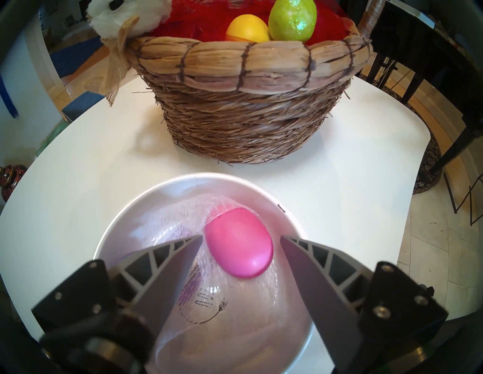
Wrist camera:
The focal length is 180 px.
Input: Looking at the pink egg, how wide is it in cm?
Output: 4.3
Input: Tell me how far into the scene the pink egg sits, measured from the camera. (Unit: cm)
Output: 11.7
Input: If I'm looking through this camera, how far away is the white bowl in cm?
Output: 12.1
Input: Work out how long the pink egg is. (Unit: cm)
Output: 6.2
